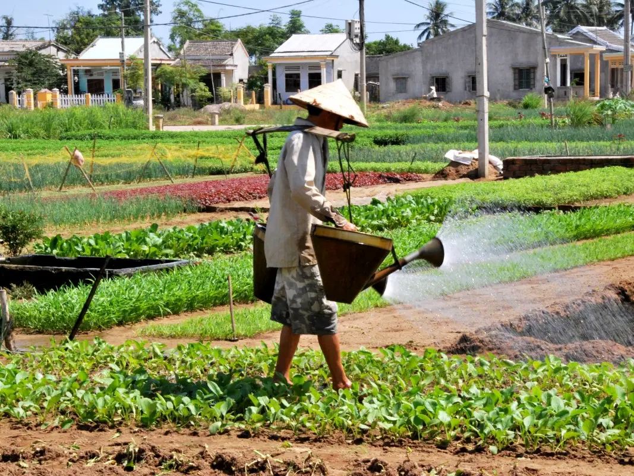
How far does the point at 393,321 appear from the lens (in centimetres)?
758

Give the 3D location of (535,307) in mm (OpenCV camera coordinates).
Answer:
(1842, 583, 7691)

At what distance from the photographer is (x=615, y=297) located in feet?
26.9

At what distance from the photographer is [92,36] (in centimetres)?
7806

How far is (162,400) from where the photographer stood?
4.78 meters

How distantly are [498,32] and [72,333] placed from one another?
51.3 m

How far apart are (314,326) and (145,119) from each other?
3504cm

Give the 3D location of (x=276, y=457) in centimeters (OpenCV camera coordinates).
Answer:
(-19, 100, 416)

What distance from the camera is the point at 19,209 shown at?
12.7 metres

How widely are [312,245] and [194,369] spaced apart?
52.6 inches

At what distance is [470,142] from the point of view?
93.4 feet

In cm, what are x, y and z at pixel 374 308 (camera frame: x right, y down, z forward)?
(51, 63, 813)

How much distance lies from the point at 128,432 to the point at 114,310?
3.16m

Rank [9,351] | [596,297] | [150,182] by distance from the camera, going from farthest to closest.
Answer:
[150,182] > [596,297] > [9,351]

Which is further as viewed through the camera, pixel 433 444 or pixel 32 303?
pixel 32 303

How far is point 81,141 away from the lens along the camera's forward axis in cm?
3262

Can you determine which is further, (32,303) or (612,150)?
(612,150)

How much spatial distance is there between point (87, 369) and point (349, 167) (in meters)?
2.20

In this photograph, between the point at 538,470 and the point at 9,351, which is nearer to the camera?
the point at 538,470

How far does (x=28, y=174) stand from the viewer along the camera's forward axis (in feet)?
57.8

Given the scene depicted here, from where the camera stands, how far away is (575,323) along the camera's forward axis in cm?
757

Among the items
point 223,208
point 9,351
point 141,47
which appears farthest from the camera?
point 141,47

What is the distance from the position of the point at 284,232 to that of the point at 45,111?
3396cm
